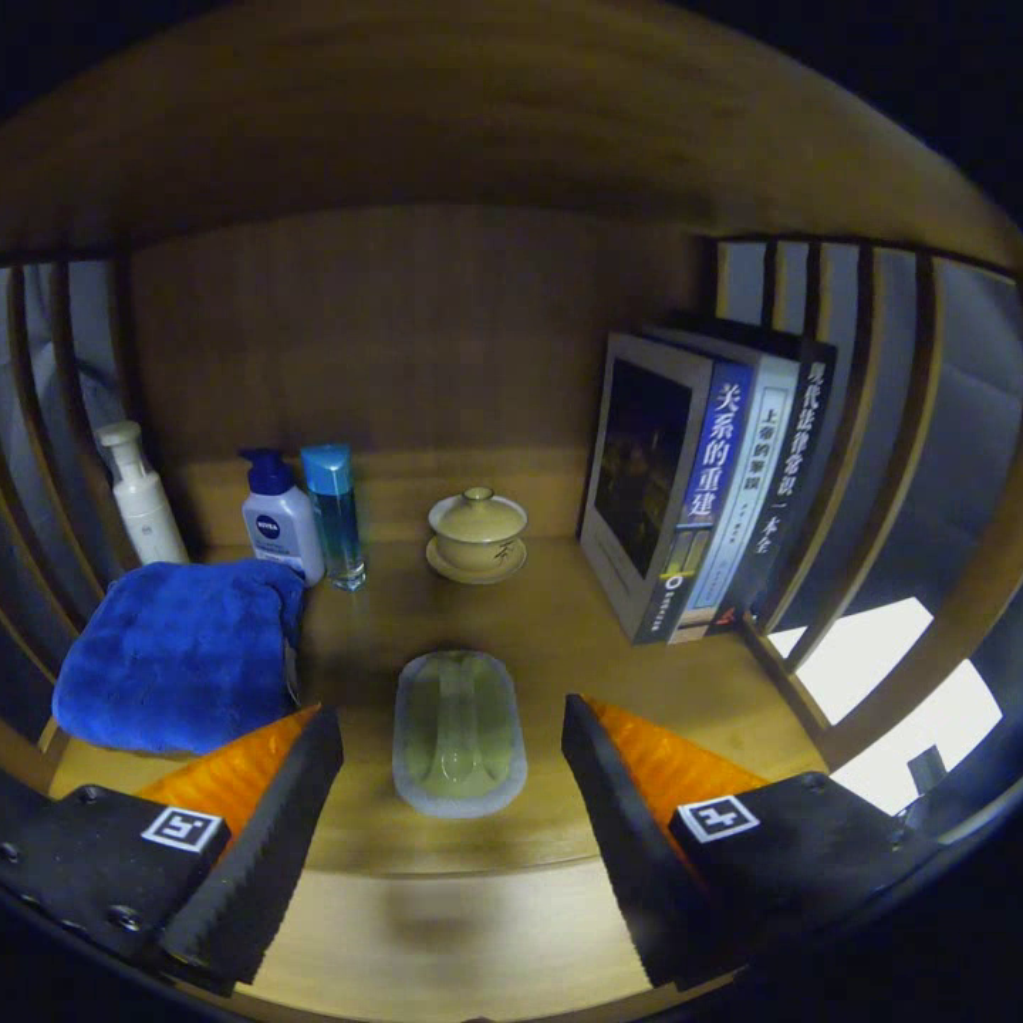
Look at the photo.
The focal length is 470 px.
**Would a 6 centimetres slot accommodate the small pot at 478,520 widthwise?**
Nope

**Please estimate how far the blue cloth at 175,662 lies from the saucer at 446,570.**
24.6 centimetres

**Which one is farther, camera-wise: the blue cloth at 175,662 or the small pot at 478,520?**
The small pot

